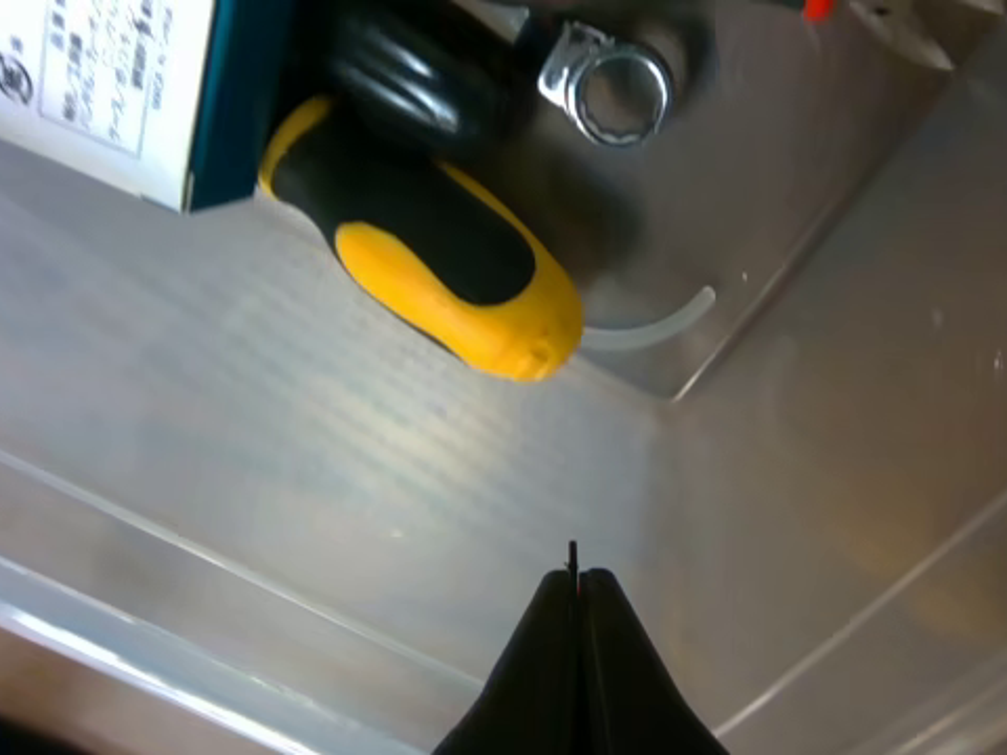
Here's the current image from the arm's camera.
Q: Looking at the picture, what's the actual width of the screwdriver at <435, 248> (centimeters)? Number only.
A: 3.0
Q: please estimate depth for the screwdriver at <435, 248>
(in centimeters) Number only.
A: 12.6
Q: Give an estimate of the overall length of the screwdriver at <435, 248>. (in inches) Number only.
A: 2.7
